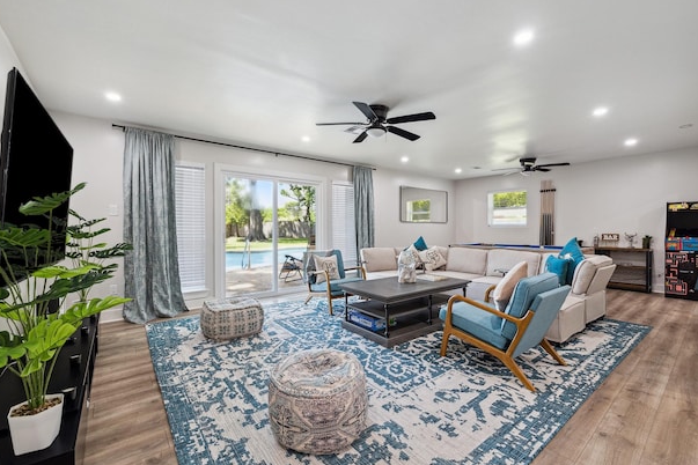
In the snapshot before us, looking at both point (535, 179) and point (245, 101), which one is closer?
point (245, 101)

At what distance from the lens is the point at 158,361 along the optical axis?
2.90m

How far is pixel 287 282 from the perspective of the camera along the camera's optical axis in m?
6.00

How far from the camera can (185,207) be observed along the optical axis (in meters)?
4.68

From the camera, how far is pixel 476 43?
7.80 ft

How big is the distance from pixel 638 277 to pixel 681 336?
10.3 ft

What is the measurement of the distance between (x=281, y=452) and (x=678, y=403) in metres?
2.71

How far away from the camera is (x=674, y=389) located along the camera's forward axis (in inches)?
92.3

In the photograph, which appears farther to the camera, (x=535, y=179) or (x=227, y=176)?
(x=535, y=179)

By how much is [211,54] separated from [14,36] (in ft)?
4.38

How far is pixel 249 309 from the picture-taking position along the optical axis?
341cm

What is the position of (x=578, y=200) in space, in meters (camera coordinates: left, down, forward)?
(-4.96, -0.69, 6.75)

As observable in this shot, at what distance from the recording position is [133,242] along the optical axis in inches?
162

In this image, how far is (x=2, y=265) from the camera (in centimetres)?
149

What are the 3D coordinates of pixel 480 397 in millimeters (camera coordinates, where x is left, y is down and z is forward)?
(-941, 1175, 2229)

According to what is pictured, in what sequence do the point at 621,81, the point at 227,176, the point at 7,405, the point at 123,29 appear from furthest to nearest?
1. the point at 227,176
2. the point at 621,81
3. the point at 123,29
4. the point at 7,405

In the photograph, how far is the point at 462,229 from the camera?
29.2 ft

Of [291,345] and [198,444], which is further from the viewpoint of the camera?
[291,345]

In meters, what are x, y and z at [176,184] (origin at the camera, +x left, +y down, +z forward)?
(2.49, -0.69, 4.60)

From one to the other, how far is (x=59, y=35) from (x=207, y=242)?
2.98m

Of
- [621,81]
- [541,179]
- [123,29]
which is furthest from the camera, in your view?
[541,179]

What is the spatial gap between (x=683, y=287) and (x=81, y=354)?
7.90 m

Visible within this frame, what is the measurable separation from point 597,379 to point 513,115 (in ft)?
9.81
